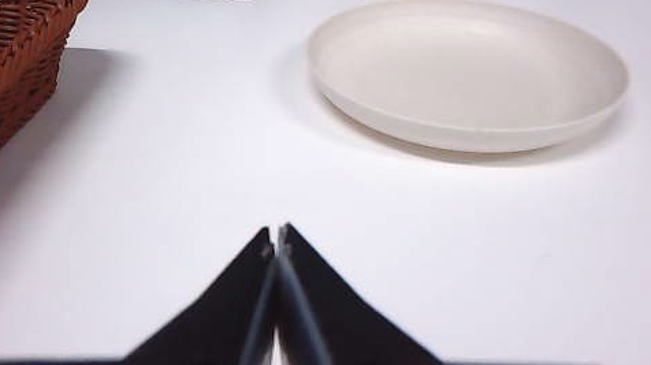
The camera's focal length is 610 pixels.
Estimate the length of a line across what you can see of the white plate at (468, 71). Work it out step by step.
True size ≈ 18.9 cm
Edge pixels: (308, 70), (628, 85)
Size in the image = √((628 - 308)² + (85 - 70)²) = 320 px
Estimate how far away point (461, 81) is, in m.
0.419
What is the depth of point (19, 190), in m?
0.329
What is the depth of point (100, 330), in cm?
25.1
